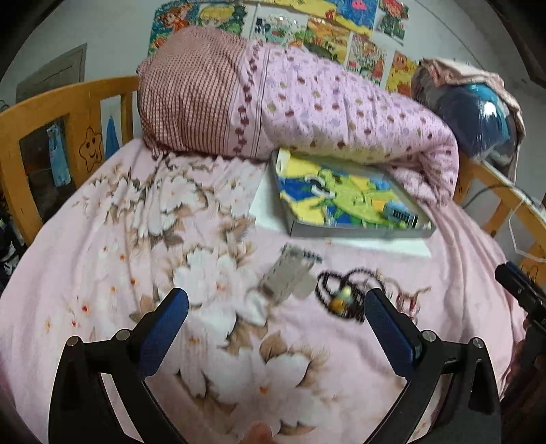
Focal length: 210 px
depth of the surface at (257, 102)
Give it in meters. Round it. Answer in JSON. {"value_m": 0.37}
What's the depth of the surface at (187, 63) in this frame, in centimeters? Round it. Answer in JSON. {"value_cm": 34}
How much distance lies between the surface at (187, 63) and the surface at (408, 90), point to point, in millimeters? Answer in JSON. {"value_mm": 1403}
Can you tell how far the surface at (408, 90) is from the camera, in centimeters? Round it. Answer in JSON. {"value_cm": 97}
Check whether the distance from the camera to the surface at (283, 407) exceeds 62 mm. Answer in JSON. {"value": true}
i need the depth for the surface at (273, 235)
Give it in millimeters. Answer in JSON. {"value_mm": 307}
